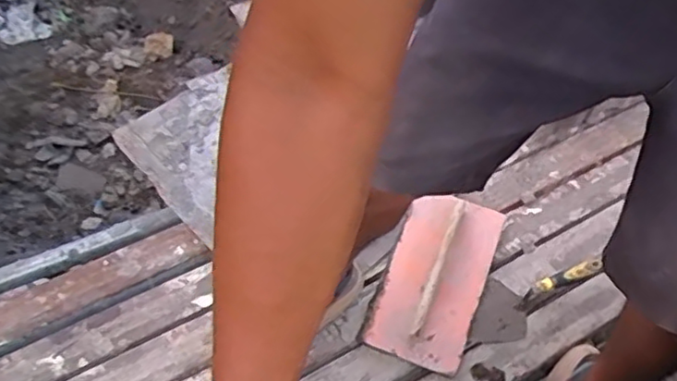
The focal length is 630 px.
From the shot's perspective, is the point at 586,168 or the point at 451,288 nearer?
the point at 451,288

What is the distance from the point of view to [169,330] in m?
1.01

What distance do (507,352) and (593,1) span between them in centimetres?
68.0

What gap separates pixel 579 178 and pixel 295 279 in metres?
1.04

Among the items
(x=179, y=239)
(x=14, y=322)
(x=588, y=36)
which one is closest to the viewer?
(x=588, y=36)

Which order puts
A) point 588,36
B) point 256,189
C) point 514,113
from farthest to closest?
point 514,113, point 588,36, point 256,189

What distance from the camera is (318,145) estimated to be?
12.29 inches

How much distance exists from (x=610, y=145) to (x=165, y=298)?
91.5cm

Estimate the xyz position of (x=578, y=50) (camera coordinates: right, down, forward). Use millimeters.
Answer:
(197, -115, 520)

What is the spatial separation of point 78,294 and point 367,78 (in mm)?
886

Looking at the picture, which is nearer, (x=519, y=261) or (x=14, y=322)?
(x=14, y=322)

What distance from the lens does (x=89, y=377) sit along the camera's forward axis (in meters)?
0.96

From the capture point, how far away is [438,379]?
0.99 metres

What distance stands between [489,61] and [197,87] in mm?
854

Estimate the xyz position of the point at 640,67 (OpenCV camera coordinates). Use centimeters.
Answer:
(24.4, -10.0, 51.2)

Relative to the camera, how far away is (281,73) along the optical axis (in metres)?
0.29

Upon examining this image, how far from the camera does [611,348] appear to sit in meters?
0.83

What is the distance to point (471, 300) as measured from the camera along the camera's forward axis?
105.7cm

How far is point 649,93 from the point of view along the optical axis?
52.4 cm

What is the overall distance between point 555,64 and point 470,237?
0.60 m

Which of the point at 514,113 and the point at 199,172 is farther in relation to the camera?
the point at 199,172

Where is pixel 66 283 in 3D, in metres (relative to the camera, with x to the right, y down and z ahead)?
(-0.447, 0.153, 1.037)

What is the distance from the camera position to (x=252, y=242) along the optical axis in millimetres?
322
